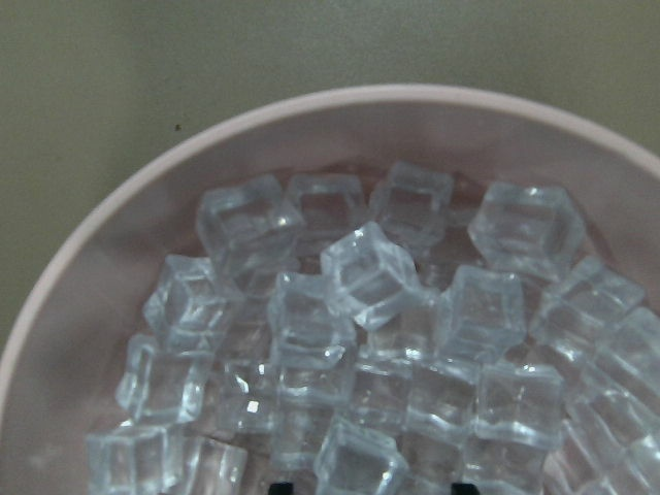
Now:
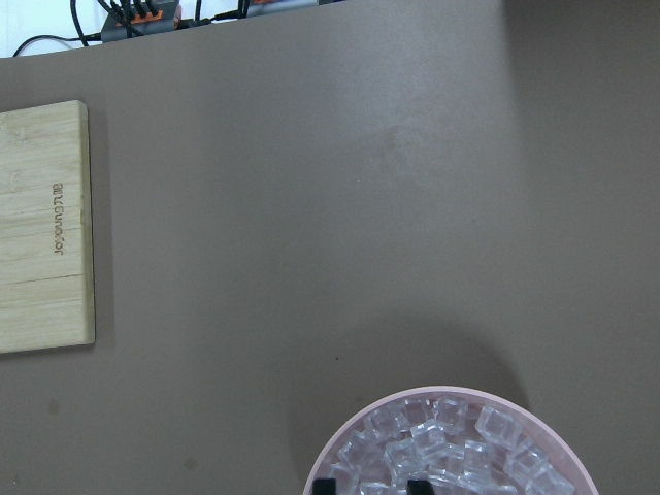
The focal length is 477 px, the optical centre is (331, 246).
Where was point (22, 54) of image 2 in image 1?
out of view
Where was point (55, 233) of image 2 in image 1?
out of view
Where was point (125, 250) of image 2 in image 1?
out of view
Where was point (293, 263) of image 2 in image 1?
out of view
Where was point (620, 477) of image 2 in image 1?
out of view
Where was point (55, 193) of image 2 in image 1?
out of view
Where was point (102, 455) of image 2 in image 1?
out of view
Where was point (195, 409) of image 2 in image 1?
out of view
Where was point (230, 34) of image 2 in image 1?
out of view
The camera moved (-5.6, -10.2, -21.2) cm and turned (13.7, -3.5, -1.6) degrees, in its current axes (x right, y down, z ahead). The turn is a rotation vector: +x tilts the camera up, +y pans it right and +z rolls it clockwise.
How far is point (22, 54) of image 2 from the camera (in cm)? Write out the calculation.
Match in image 1: out of view, so can't triangulate
Estimated depth ~ 62.4 cm
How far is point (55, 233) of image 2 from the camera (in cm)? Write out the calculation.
Match in image 1: out of view, so can't triangulate
Estimated depth ~ 45.5 cm
